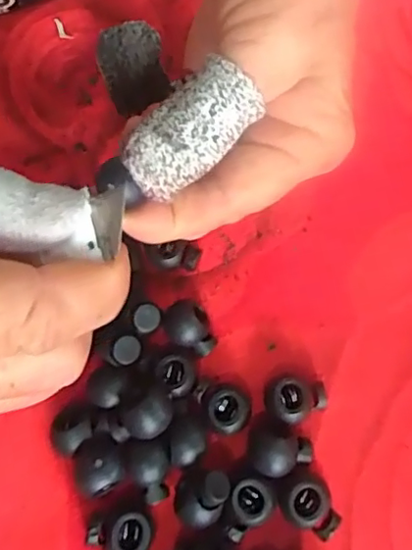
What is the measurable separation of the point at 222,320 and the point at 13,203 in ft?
0.288

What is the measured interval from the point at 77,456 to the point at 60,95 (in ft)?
0.434

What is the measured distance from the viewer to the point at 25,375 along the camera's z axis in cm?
15.0

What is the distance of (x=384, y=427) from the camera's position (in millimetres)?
192

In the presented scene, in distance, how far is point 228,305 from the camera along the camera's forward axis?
20.6 centimetres

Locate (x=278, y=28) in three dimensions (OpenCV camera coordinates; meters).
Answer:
(0.020, -0.069, 0.149)

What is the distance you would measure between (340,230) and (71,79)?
0.122m

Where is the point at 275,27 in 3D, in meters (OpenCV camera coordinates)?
(0.019, -0.069, 0.149)

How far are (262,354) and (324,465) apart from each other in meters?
0.040

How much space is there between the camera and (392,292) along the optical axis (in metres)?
0.201

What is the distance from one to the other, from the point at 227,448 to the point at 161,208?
0.273 ft

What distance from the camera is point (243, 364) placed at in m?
0.201

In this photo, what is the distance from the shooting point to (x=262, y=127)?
0.169 meters

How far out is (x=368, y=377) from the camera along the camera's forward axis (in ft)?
0.641

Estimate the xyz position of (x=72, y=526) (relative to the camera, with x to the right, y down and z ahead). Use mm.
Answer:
(-39, 73, 187)

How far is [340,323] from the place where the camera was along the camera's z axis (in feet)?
0.660

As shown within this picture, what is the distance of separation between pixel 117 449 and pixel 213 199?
8.0 centimetres

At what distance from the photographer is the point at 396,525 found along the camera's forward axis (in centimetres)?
18.5
